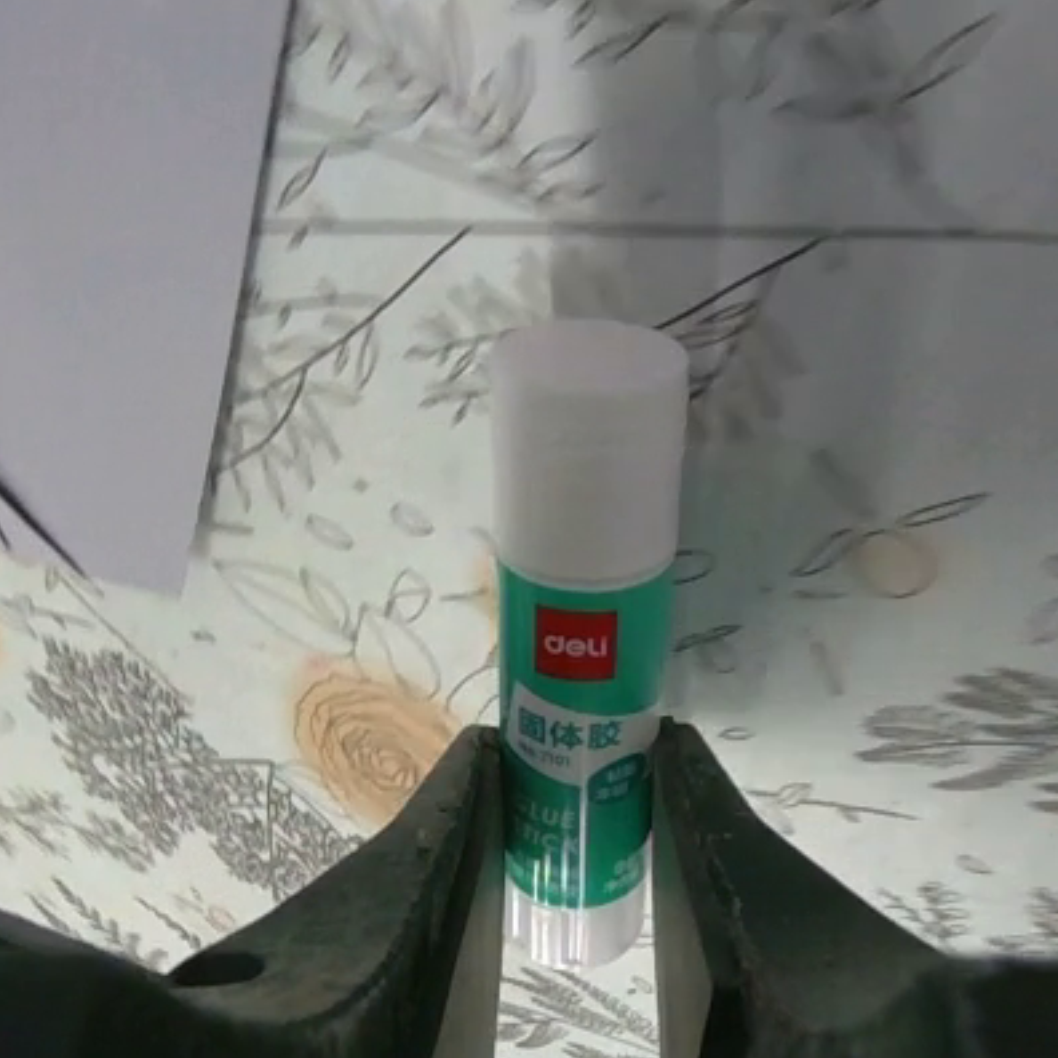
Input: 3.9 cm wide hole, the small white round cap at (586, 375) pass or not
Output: yes
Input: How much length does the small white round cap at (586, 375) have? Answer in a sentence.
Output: That's around 2.6 cm.
